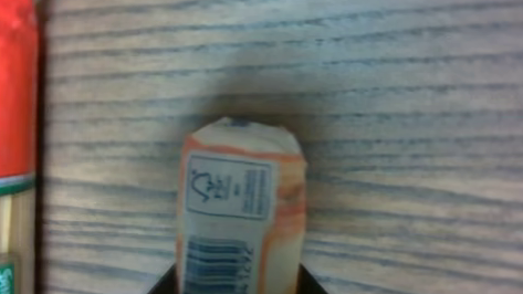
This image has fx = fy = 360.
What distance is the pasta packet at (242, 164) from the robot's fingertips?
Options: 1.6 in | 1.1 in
1.6 in
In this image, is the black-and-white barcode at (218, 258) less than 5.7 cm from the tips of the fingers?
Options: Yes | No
Yes
